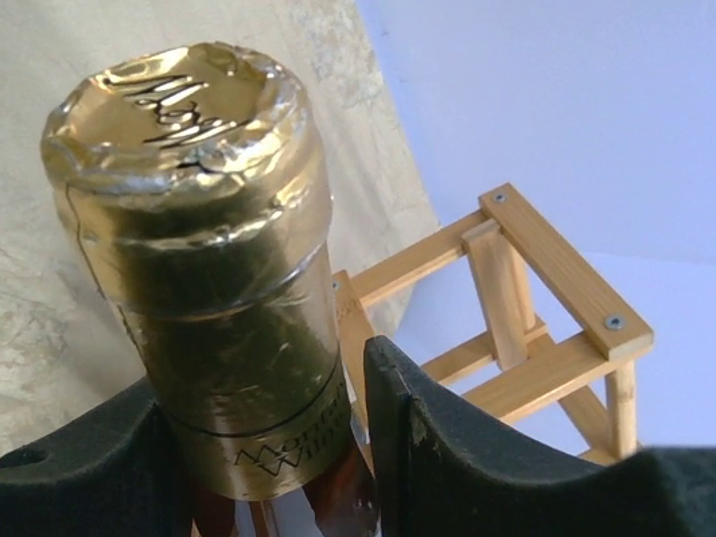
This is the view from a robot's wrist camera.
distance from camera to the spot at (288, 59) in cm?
40.9cm
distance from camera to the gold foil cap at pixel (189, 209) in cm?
7.1cm
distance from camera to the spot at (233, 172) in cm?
7.2cm
